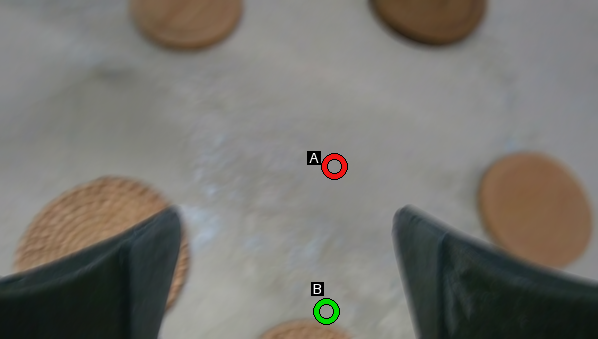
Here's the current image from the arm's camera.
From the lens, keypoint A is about 0.27 m away.
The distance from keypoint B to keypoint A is 0.10 m.
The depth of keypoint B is 0.24 m.
